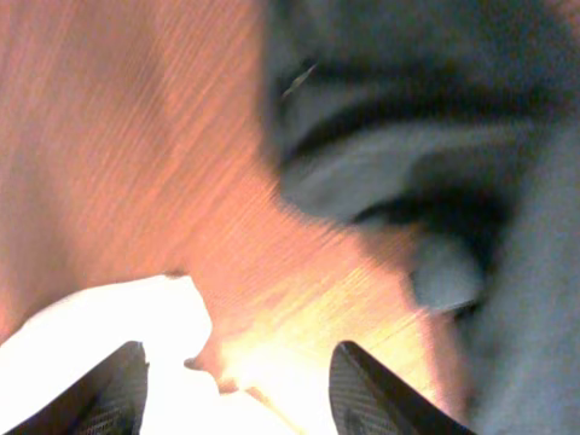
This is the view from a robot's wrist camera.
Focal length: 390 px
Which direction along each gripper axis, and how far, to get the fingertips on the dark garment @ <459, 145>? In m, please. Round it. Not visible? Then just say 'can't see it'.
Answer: Right 0.13 m, up 0.01 m, forward 0.16 m.
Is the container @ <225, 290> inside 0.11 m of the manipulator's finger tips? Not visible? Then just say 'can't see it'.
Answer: can't see it
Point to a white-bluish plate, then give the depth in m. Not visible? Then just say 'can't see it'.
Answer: can't see it
